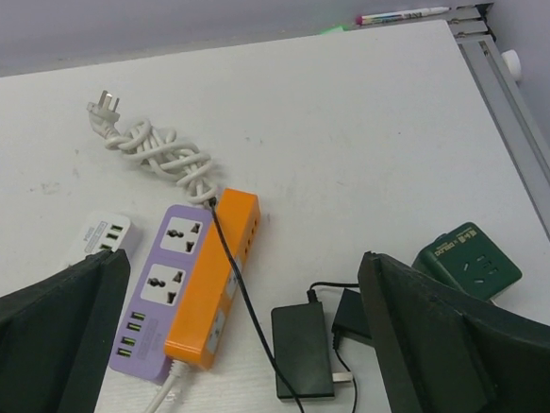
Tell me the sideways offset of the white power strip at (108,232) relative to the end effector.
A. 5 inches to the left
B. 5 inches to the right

A. 5 inches to the left

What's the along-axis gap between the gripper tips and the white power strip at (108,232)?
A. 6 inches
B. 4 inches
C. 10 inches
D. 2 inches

A. 6 inches

